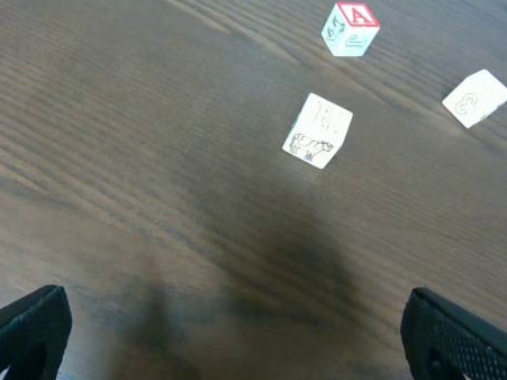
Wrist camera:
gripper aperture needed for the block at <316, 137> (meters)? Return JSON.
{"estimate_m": 0.031}
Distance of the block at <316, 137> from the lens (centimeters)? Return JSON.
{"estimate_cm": 21.9}
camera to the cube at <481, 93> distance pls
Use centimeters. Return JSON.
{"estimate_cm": 27.9}
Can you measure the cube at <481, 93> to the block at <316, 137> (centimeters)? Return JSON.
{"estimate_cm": 15.9}
